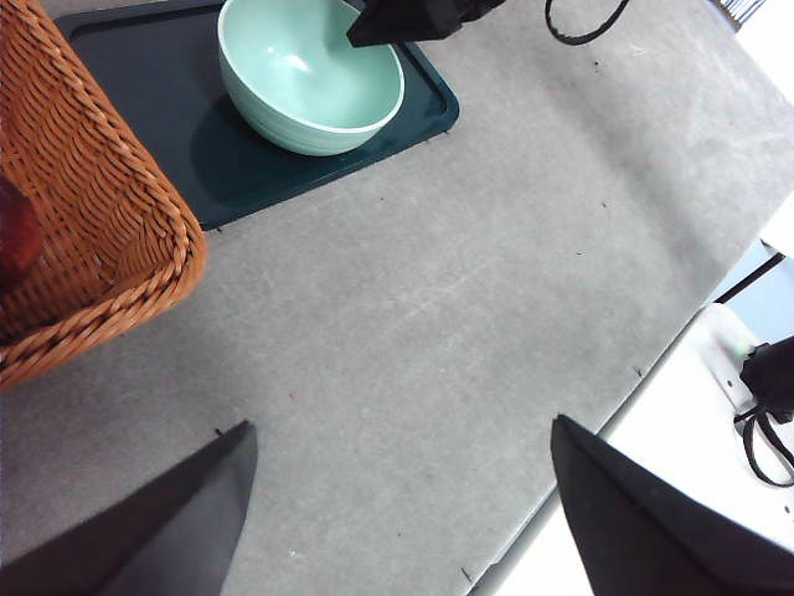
Calculate the end-effector-frame translation, excluding approach, that aligns the gripper with the tray seen at column 428, row 104. Measure in centimeters. Reply in plain English.
Answer: That's 1.7 centimeters to the right and 5.8 centimeters up.
how far left-right is the basket seen at column 86, row 188 relative to the hand
Measure in centimeters. Reply in plain English.
Answer: 16.3 centimeters to the left to line up with the basket seen at column 86, row 188.
If the gripper moves 9 centimeters in the direction it points, is it still short of the basket seen at column 86, row 188, or not? Answer yes or no.
Answer: yes
From the fingertips, how far forward (along the gripper axis) is the tray seen at column 428, row 104? Measure in centimeters. Reply in plain English.
Answer: Still 39.0 centimeters.
